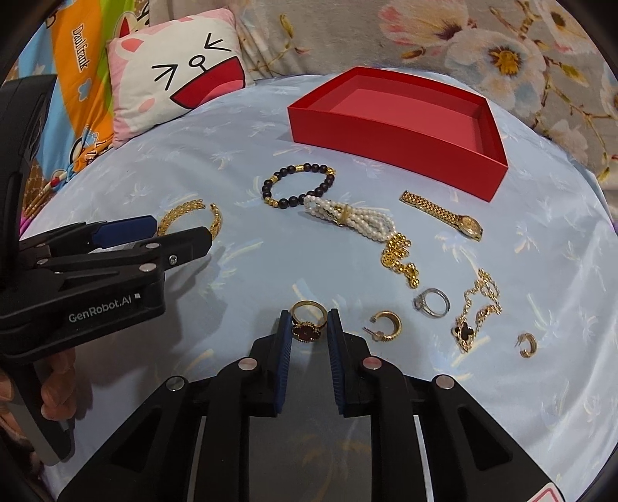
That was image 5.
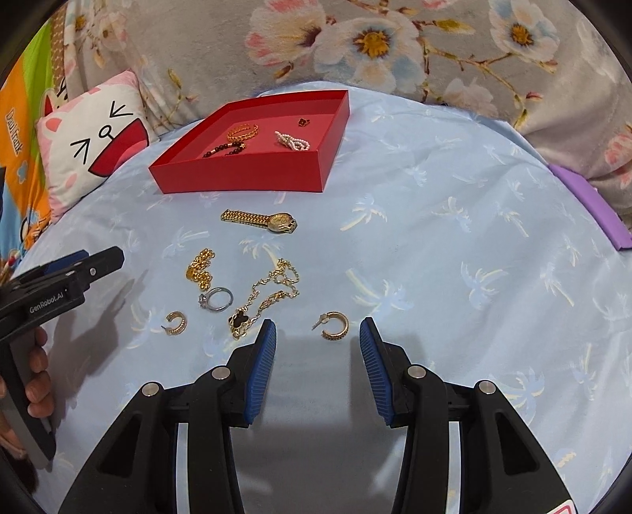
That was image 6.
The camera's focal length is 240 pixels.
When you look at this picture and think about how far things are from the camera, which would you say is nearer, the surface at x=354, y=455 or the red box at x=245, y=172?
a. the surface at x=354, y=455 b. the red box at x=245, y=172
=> a
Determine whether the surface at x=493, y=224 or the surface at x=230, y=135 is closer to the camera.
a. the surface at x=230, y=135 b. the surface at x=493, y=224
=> b
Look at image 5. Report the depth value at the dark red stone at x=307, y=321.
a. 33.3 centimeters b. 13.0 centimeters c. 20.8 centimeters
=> b
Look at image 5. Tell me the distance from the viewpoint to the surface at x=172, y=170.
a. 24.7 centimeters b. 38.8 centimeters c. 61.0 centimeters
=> a
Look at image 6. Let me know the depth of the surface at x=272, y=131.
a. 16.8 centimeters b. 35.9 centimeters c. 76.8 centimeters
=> b
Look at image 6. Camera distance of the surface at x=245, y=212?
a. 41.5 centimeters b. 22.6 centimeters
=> b
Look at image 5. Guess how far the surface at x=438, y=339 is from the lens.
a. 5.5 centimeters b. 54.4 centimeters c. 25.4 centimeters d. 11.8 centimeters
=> d
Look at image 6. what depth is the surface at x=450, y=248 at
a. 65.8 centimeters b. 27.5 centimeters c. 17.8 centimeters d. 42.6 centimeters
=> c
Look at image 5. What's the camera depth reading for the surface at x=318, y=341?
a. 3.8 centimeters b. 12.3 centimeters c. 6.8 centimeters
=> b
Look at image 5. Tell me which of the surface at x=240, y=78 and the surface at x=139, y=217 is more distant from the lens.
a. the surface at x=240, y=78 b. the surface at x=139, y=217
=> a
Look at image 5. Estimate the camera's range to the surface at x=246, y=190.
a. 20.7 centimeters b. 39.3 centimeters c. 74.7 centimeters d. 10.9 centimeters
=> a
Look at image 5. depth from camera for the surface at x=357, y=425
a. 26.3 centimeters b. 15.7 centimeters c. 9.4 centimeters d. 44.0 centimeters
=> c
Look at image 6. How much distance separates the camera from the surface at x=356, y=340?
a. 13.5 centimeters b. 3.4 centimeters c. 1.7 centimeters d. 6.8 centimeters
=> a
